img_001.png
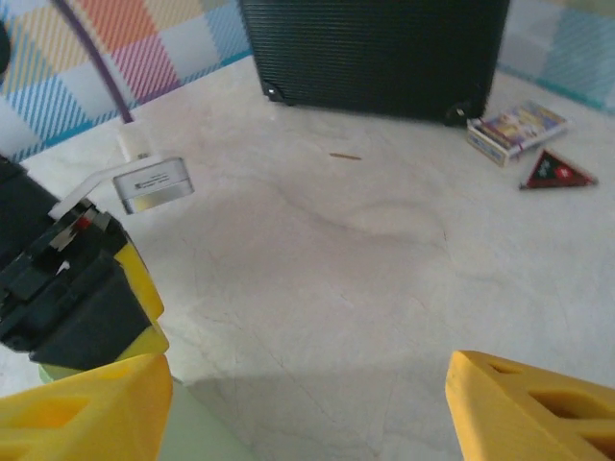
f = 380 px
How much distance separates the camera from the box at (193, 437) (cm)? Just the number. 28.8
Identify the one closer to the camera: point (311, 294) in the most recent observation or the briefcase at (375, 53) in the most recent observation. point (311, 294) in the most recent observation
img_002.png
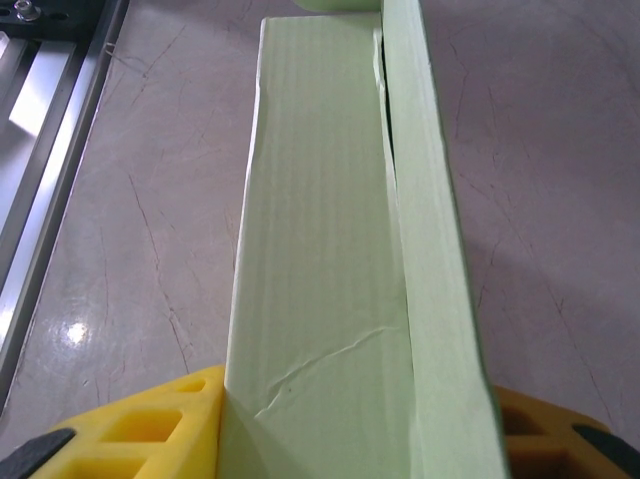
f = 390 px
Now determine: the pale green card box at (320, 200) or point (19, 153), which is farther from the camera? point (19, 153)
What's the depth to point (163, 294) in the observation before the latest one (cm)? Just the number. 38.0
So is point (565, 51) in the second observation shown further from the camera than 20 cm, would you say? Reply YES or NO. YES
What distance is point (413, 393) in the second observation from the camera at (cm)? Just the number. 7.1
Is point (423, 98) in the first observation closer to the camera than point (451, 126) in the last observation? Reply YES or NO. NO
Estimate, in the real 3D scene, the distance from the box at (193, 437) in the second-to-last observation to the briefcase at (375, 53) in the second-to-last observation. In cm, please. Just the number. 41.3
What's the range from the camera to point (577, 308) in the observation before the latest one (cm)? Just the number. 29.5
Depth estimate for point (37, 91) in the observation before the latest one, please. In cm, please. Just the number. 60.1
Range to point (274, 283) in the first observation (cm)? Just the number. 36.3
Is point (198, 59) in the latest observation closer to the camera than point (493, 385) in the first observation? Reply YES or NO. NO
